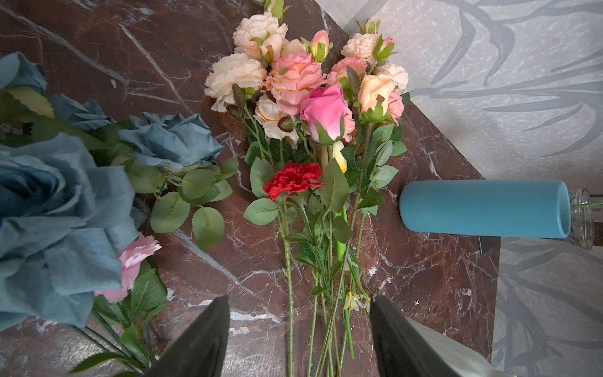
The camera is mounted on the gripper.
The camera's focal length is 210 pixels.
larger camera distance the spot at pixel (177, 158) or the spot at pixel (192, 252)	The spot at pixel (192, 252).
the spot at pixel (63, 83) depth estimate	0.21 m.
Euclidean distance the spot at pixel (506, 13) to the spot at pixel (63, 83)	0.58 m.
